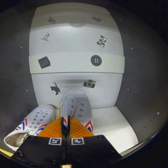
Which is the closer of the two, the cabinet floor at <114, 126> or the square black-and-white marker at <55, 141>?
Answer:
the square black-and-white marker
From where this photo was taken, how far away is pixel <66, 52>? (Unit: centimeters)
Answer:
approximately 22.0 centimeters
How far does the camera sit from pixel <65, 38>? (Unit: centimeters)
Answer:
approximately 20.5 centimeters
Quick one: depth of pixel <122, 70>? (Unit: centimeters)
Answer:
approximately 26.7 centimeters
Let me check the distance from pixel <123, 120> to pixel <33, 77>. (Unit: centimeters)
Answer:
approximately 37.7 centimeters
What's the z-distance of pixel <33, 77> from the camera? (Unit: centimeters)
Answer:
approximately 23.0 centimeters
